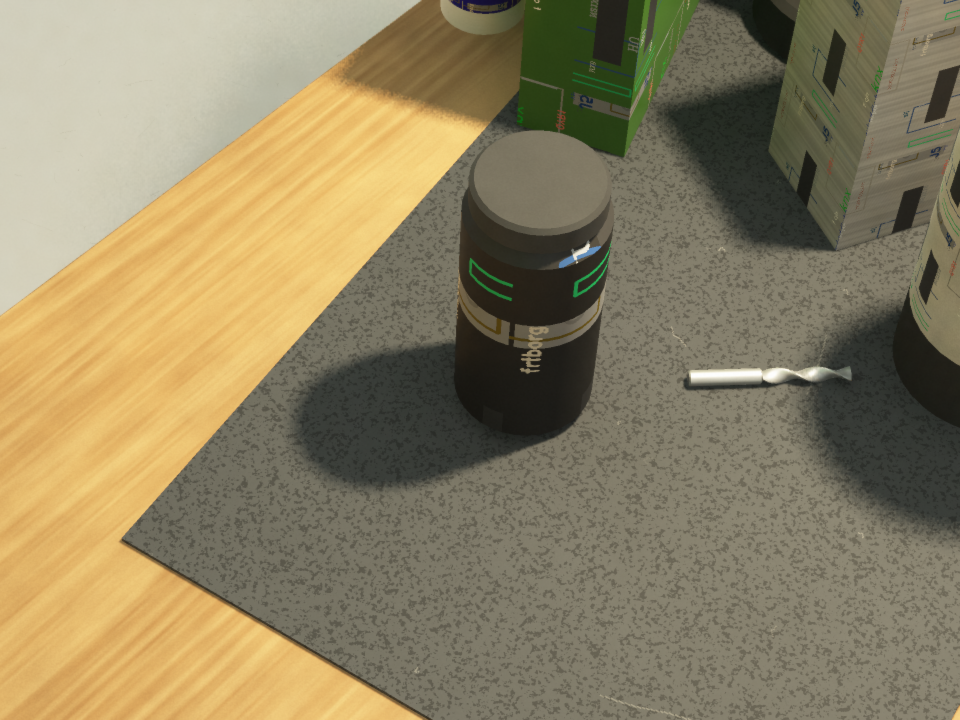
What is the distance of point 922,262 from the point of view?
905 millimetres

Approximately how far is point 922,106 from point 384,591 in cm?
33.1

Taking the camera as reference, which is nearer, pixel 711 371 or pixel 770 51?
pixel 711 371

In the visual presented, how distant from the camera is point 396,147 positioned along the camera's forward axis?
40.69 inches

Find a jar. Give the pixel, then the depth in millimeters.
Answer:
[531,281], 831 millimeters

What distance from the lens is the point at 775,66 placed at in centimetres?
107.7

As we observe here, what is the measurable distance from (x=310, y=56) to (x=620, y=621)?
1480mm

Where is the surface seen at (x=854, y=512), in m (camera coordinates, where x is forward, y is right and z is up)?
(0.903, 0.166, -0.068)

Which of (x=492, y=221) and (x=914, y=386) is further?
(x=914, y=386)

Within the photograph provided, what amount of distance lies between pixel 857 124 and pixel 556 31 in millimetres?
153

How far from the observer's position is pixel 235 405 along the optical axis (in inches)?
36.61

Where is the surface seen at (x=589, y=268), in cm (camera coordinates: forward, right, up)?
(83.7, 4.5, 3.8)

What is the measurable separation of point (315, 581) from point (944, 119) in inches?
14.25

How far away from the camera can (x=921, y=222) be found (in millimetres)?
1008

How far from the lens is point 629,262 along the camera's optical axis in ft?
3.244

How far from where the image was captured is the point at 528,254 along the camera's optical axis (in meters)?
0.824

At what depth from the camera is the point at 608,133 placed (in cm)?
102.2

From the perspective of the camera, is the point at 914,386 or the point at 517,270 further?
the point at 914,386
